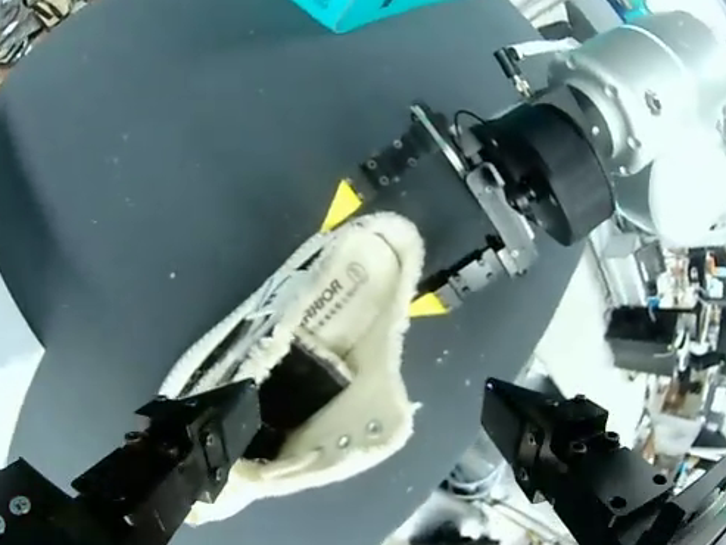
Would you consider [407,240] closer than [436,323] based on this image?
Yes

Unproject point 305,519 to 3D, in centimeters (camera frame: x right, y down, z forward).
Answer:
(-5.4, 22.4, 21.5)

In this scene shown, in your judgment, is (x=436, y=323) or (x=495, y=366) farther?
(x=495, y=366)

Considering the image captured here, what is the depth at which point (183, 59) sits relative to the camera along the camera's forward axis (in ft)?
0.608

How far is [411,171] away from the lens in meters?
0.264

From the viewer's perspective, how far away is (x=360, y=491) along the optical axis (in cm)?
23.6

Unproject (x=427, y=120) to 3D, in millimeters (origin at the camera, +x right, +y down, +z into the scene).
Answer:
(39, -92, 170)

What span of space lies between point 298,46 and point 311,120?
0.084m

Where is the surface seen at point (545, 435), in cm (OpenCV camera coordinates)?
(4.6, 4.1, 6.0)

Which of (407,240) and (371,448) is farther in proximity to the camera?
(407,240)

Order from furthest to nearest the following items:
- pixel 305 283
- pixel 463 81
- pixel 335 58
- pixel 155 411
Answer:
pixel 463 81
pixel 335 58
pixel 305 283
pixel 155 411

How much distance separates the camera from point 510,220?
0.182 metres

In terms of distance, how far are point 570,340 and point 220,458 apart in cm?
194.5

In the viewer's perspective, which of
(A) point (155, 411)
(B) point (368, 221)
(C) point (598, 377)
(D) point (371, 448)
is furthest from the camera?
(C) point (598, 377)

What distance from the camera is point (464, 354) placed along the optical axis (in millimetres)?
282

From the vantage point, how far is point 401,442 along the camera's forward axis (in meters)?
0.139

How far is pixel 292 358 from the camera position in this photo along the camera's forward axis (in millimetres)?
194

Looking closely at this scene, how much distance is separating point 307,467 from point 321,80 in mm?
287

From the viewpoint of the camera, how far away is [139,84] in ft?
0.562

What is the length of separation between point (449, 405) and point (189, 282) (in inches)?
9.94

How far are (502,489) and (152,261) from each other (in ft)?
3.607

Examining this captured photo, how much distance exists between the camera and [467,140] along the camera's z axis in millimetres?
175

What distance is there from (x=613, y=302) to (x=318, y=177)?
2.139m
